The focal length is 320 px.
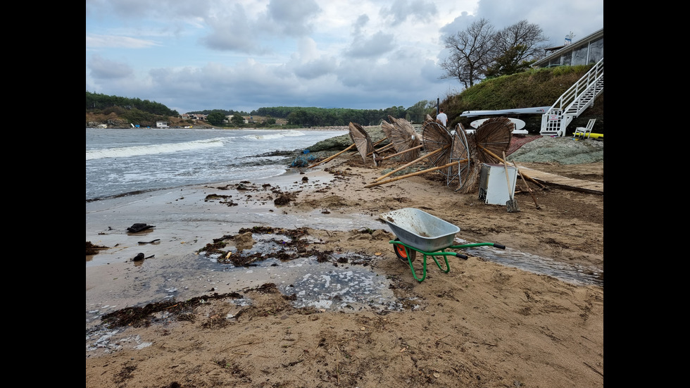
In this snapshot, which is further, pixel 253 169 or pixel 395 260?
pixel 253 169

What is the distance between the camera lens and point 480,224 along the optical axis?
22.9 ft

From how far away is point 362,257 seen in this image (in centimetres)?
533

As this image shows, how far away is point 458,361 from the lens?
2.91 m

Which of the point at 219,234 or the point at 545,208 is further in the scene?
the point at 545,208

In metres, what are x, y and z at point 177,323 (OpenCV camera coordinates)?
(-1.83, 1.42, 3.55)

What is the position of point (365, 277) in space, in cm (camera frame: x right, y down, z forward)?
(29, 119, 461)

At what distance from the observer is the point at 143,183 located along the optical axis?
12984 millimetres

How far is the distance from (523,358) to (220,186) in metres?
10.8

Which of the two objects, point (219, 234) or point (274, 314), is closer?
point (274, 314)

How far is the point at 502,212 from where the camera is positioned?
7.75 meters

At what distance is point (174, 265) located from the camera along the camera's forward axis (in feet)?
16.7

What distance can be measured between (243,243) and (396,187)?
6.04 meters

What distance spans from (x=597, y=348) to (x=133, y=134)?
201ft

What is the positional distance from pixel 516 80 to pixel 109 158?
99.0 feet

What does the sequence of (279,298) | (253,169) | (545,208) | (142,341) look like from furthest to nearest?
(253,169) > (545,208) > (279,298) > (142,341)

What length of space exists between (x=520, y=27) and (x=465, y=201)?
41269 mm

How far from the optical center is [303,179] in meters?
12.8

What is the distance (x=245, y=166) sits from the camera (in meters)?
18.4

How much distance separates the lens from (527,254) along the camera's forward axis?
5488mm

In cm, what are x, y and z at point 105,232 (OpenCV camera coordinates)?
(-510, 83, 693)

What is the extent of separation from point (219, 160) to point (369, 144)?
1052cm

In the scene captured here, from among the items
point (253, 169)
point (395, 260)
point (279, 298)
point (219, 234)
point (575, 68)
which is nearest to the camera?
point (279, 298)
